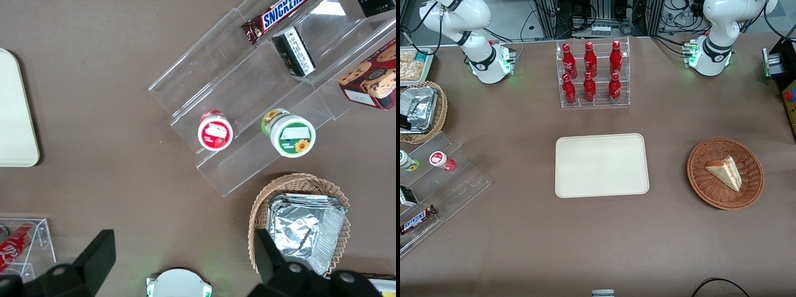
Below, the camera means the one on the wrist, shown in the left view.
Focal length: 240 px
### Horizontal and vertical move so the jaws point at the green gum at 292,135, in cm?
12.6 centimeters to the right / 5.1 centimeters up

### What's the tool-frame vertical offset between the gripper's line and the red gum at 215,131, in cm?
5.2 centimeters up

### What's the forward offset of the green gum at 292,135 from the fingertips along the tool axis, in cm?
15.9 centimeters

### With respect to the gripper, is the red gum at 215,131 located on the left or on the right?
Right

